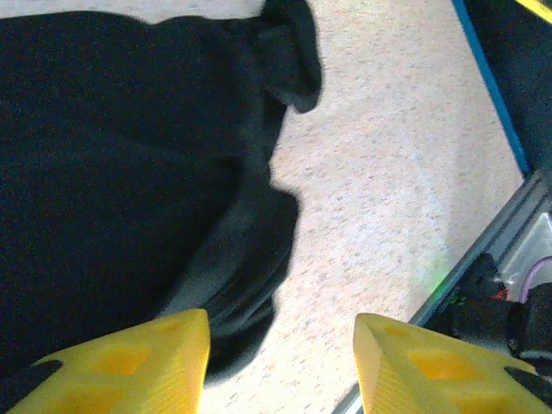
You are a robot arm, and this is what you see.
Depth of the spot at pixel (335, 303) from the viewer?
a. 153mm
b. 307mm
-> b. 307mm
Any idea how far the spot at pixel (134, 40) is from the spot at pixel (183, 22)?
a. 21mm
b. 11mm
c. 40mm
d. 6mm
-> c. 40mm
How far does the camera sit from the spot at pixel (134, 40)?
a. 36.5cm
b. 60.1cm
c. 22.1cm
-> c. 22.1cm
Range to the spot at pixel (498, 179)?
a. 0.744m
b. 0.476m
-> b. 0.476m
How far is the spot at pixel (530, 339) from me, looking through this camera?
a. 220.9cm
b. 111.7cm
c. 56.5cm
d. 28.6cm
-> d. 28.6cm
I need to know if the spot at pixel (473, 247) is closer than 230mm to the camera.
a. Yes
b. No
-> b. No
